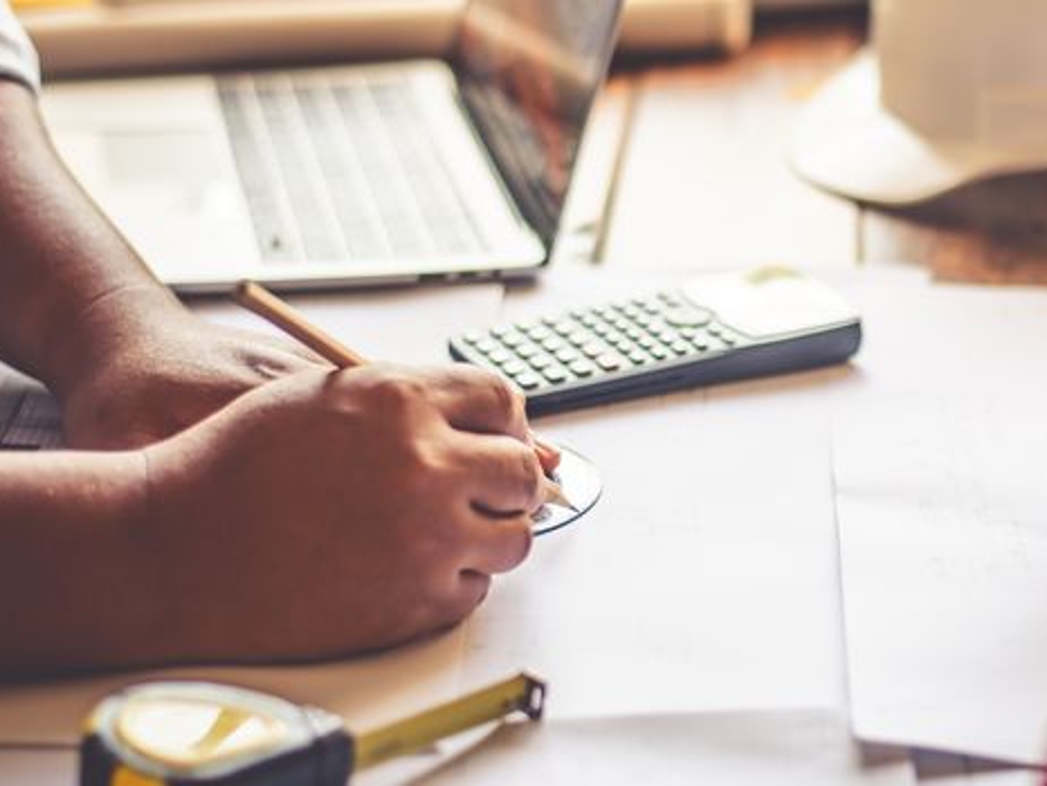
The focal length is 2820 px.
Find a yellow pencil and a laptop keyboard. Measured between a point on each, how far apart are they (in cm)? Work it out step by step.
Yellow pencil: at (326, 344), depth ~ 97.5 cm
Laptop keyboard: at (342, 169), depth ~ 129.4 cm
Offset in the image plane ~ 9.9 cm
Depth offset = 129.4 - 97.5 = 31.9 cm
Straight-line distance = sqrt(offset in the image plane**2 + depth offset**2) = sqrt(9.9**2 + 31.9**2) = 33.4 cm
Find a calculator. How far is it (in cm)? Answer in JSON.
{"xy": [668, 340], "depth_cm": 111.5}
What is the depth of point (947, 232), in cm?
127.6
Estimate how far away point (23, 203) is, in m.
1.082
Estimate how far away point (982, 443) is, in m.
1.064
